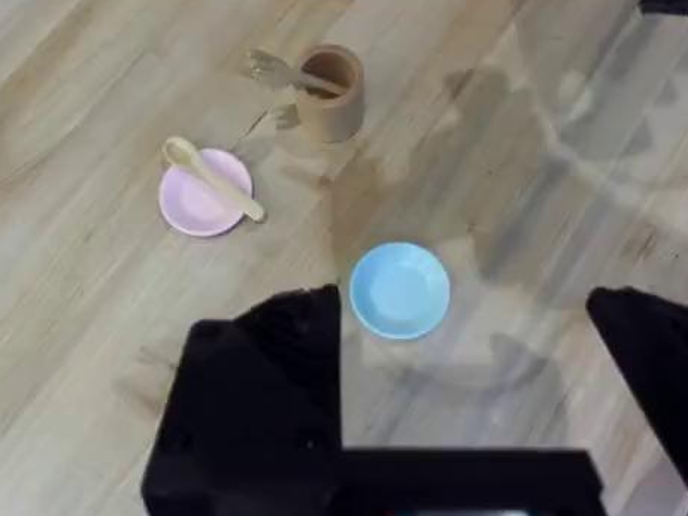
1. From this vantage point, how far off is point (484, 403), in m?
0.415
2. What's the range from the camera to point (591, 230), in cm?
44.9
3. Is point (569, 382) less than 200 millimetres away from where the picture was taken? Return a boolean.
False
